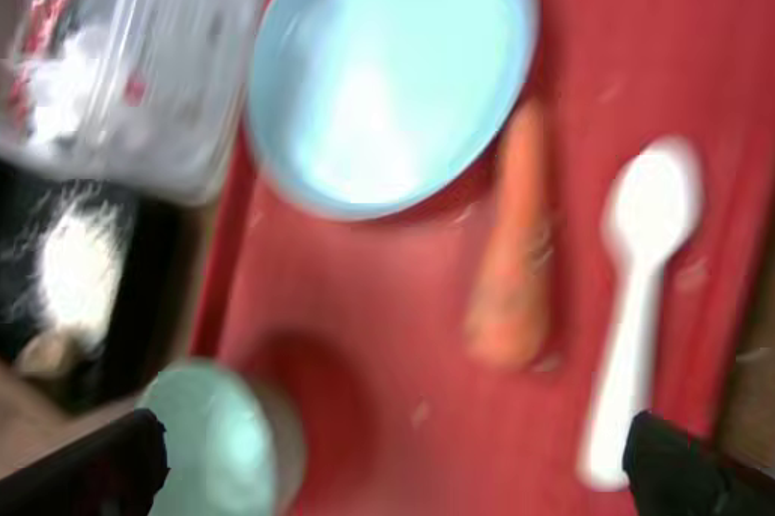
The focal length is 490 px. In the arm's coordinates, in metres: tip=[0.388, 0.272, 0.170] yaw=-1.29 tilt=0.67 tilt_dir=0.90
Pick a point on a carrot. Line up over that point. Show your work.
Carrot: pixel (510, 273)
Where the gripper would land: (529, 359)
Gap right in the image ≈ -0.007 m
Gap up in the image ≈ 0.041 m
Image right, in the arm's axes = (cos(yaw), sin(yaw)) = (cos(-1.29), sin(-1.29)) = (0.277, -0.961)
Image up, in the arm's axes = (-sin(yaw), cos(yaw)) = (0.961, 0.277)
Move = gap right × image right + gap up × image up = -0.007 × (0.277, -0.961) + 0.041 × (0.961, 0.277) = (0.037, 0.018) m
New position = tip + move = (0.388, 0.272) + (0.037, 0.018) = (0.425, 0.290) m
Length of the move = √(0.037² + 0.018²) = 0.041 m
Lined up already (within 0.02 m)? 0.041 ≥ 0.02, so no
